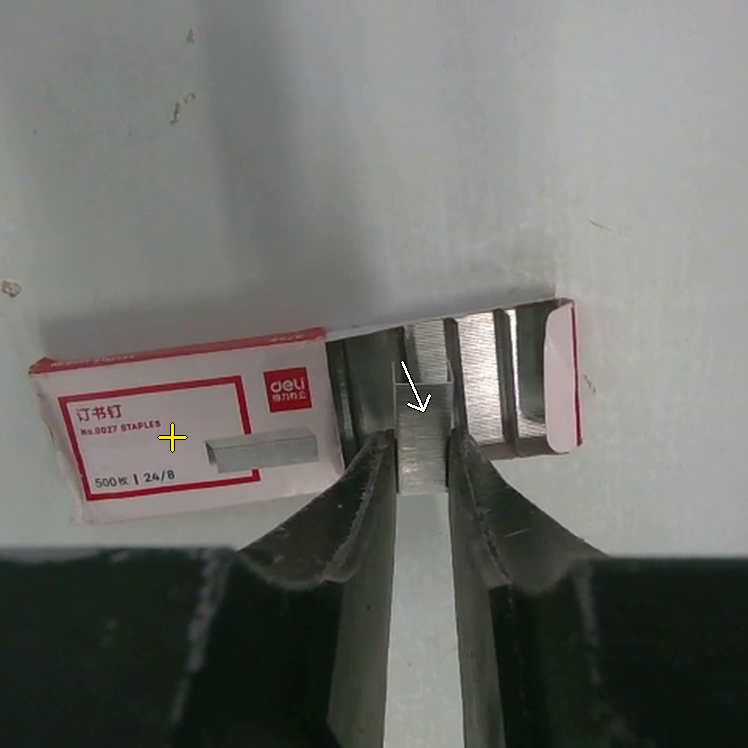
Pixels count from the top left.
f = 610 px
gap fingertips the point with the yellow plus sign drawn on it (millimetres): 59
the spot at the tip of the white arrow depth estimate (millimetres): 141
